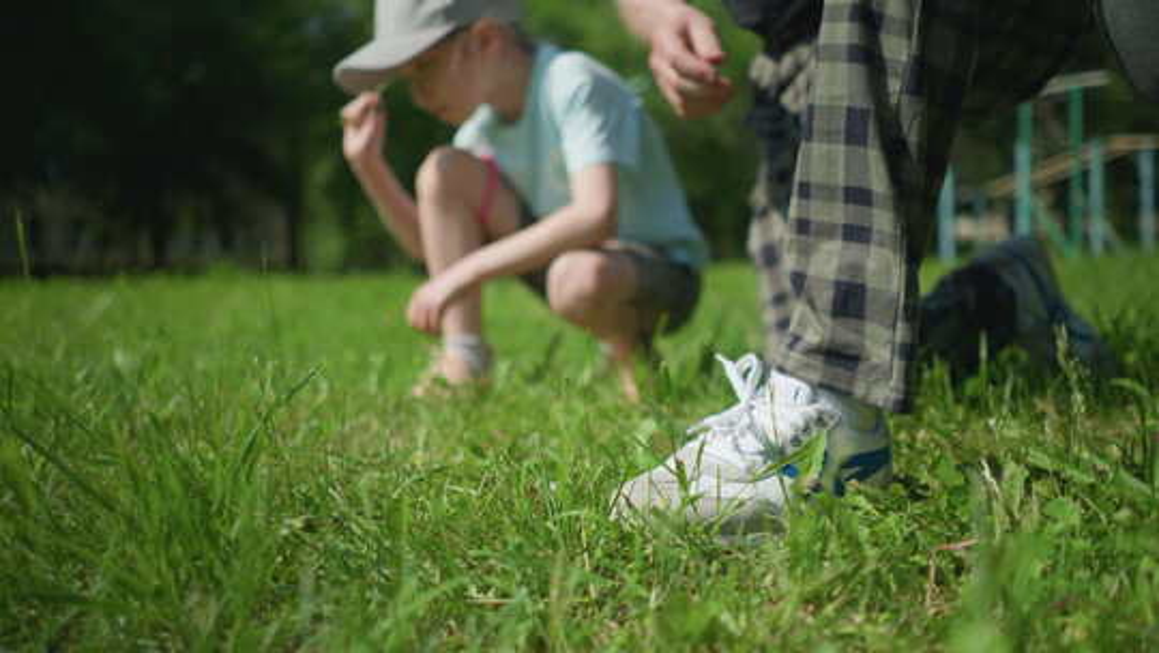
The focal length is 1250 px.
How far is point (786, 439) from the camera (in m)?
1.08
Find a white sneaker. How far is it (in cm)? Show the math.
Location: (758, 454)
Edges: (612, 505), (878, 411)
Apparent span = sqrt((878 - 612)**2 + (505 - 411)**2) = 282 px
Physical span ~ 24.5 cm
Distance = focal length * physical span / apparent span = 1250 * 24.5 / 282 = 108.6 cm
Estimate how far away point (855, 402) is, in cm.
109.5
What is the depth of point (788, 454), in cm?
108.5
